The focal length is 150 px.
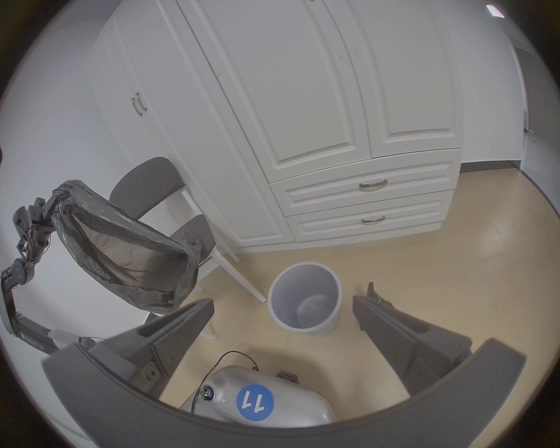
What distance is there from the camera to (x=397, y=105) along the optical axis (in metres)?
0.308

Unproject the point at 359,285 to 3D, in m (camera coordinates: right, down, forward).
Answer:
(0.349, 0.268, 0.586)

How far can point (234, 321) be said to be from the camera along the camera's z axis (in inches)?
26.56

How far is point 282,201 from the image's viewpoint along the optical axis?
65.8 centimetres

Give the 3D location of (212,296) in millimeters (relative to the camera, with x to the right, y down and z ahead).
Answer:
(-422, 451, 847)

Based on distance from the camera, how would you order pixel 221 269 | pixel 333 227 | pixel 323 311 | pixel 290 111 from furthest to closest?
pixel 221 269 > pixel 333 227 > pixel 323 311 > pixel 290 111

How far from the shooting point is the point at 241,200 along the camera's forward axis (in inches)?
27.42

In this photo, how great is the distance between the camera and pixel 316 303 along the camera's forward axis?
1.978 ft

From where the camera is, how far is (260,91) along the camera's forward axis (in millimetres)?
373

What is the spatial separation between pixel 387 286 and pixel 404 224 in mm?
301

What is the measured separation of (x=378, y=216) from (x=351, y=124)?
0.406 m

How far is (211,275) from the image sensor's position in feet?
3.258

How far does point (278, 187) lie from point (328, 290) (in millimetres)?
451

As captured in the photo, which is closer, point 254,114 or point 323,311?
point 254,114

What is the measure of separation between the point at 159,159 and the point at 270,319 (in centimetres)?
89.6

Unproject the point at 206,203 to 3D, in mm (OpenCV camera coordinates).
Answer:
(-388, -112, 753)

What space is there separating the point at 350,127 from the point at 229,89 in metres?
0.411

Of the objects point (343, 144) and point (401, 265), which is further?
point (401, 265)

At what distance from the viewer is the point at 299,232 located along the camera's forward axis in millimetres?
768

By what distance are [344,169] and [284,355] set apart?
0.748 m

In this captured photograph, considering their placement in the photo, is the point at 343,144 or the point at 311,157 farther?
the point at 311,157

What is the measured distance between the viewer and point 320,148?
0.472 m

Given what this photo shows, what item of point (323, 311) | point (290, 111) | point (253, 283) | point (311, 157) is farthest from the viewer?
point (253, 283)
